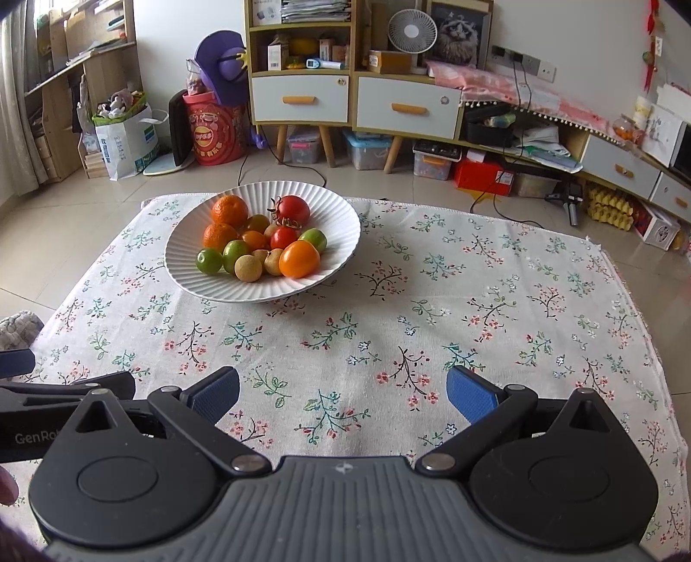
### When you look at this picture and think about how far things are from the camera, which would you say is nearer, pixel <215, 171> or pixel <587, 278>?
pixel <587, 278>

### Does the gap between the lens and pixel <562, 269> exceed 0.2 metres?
yes

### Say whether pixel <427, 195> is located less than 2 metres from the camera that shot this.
yes

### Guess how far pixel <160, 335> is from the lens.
0.273 metres

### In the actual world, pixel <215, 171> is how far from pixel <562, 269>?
1.271 metres

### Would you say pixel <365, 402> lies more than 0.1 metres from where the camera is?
yes

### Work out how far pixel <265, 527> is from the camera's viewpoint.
0.039 metres

